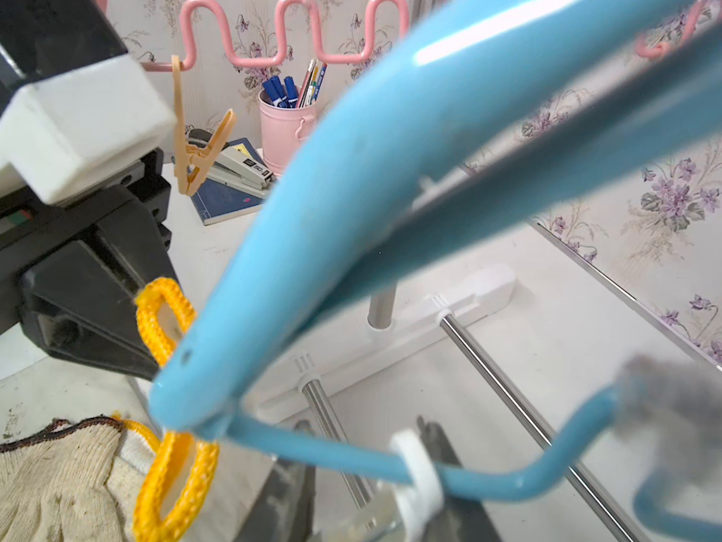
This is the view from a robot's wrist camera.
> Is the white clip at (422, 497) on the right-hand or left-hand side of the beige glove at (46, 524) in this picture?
right
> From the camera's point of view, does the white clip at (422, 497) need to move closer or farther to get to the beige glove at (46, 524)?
farther
